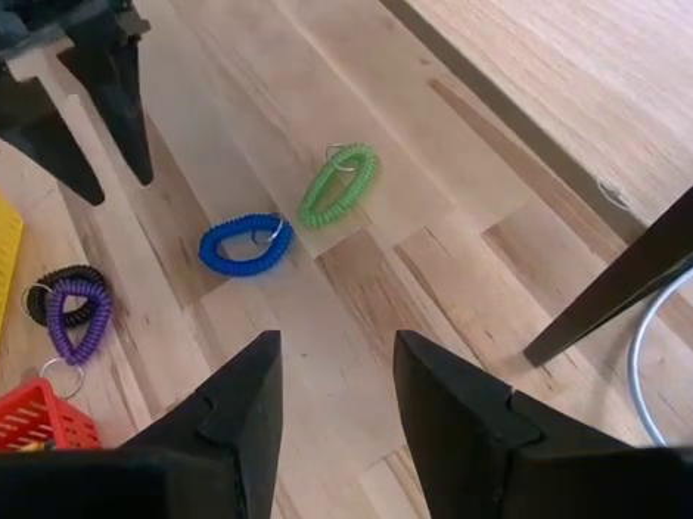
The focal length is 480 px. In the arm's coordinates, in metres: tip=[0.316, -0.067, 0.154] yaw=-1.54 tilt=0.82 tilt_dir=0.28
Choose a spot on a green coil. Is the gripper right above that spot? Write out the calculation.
Green coil: pixel (356, 155)
Where the gripper would land: (398, 426)
Offset right in the picture ≈ -0.014 m
Offset up in the picture ≈ 0.171 m
Picture right, in the arm's axes = (cos(yaw), sin(yaw)) = (cos(-1.54), sin(-1.54)) = (0.031, -1.000)
Picture up, in the arm's axes = (-sin(yaw), cos(yaw)) = (1.000, 0.031)
Move = offset right × picture right + offset up × picture up = -0.014 × (0.031, -1.000) + 0.171 × (1.000, 0.031) = (0.171, 0.019) m
Target = tip + move = (0.316, -0.067) + (0.171, 0.019) = (0.487, -0.048) m
Length of the move = √(0.171² + 0.019²) = 0.172 m
Lined up (within 0.02 m)? 0.172 ≥ 0.02, so no
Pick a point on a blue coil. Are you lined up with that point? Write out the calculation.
Blue coil: pixel (251, 223)
Where the gripper would land: (398, 426)
Offset right in the picture ≈ -0.084 m
Offset up in the picture ≈ 0.127 m
Picture right, in the arm's axes = (cos(yaw), sin(yaw)) = (cos(-1.54), sin(-1.54)) = (0.031, -1.000)
Picture up, in the arm's axes = (-sin(yaw), cos(yaw)) = (1.000, 0.031)
Move = offset right × picture right + offset up × picture up = -0.084 × (0.031, -1.000) + 0.127 × (1.000, 0.031) = (0.124, 0.088) m
Target = tip + move = (0.316, -0.067) + (0.124, 0.088) = (0.440, 0.021) m
Length of the move = √(0.124² + 0.088²) = 0.152 m
Lined up (within 0.02 m)? 0.152 ≥ 0.02, so no
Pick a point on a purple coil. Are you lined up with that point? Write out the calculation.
Purple coil: pixel (71, 288)
Where the gripper would land: (398, 426)
Offset right in the picture ≈ -0.197 m
Offset up in the picture ≈ 0.085 m
Picture right, in the arm's axes = (cos(yaw), sin(yaw)) = (cos(-1.54), sin(-1.54)) = (0.031, -1.000)
Picture up, in the arm's axes = (-sin(yaw), cos(yaw)) = (1.000, 0.031)
Move = offset right × picture right + offset up × picture up = -0.197 × (0.031, -1.000) + 0.085 × (1.000, 0.031) = (0.079, 0.200) m
Target = tip + move = (0.316, -0.067) + (0.079, 0.200) = (0.395, 0.133) m
Length of the move = √(0.079² + 0.200²) = 0.215 m
Lined up (within 0.02 m)? 0.215 ≥ 0.02, so no
